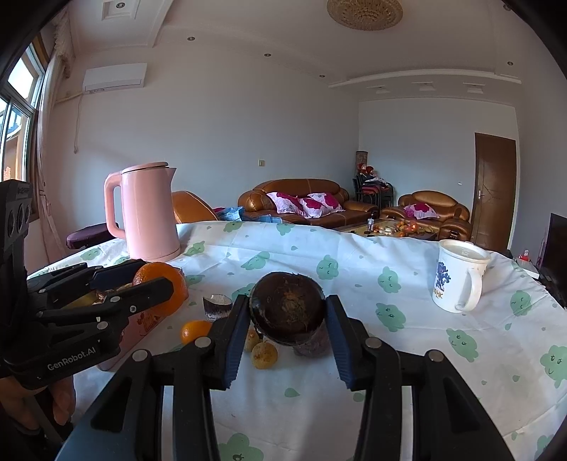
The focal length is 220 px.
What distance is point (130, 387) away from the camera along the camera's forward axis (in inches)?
1.90

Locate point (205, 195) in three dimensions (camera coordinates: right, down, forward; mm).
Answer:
(-1010, -613, 2560)

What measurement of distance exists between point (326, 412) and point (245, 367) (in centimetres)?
9.3

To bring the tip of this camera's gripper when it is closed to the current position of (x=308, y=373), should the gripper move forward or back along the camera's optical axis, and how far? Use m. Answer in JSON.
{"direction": "forward", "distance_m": 0.058}

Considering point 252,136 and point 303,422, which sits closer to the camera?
point 303,422

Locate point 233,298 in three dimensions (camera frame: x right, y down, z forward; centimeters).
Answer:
(-8.1, 8.2, 31.8)

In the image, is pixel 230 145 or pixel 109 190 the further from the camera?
pixel 230 145

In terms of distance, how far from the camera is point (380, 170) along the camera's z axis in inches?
158.79

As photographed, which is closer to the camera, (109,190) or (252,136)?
(109,190)

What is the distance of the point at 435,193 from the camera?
3.018 meters

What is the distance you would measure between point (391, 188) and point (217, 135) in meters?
3.207

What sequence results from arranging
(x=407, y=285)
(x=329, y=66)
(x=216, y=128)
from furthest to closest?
(x=329, y=66) > (x=216, y=128) > (x=407, y=285)

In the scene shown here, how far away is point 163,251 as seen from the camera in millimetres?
444

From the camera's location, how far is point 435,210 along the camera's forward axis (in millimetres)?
2887

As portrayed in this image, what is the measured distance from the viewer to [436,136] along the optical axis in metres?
2.956

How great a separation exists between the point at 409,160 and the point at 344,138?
1.393m

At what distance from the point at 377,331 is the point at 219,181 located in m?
2.745

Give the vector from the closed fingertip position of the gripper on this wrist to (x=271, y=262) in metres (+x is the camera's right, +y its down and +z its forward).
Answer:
(-0.030, 0.000, 0.308)

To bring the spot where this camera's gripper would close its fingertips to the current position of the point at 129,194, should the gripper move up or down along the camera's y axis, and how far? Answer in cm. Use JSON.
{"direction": "up", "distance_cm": 14.9}

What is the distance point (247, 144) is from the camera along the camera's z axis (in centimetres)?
275.3

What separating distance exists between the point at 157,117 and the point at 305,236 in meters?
2.554

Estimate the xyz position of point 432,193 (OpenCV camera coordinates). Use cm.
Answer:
(250.8, -86.8, 305.9)

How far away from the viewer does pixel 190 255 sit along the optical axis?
0.482m

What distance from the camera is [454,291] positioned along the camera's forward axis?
248 mm

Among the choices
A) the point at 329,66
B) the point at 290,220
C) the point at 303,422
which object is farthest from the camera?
the point at 329,66

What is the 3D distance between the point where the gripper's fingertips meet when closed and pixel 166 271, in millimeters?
102

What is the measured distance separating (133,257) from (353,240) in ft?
1.670
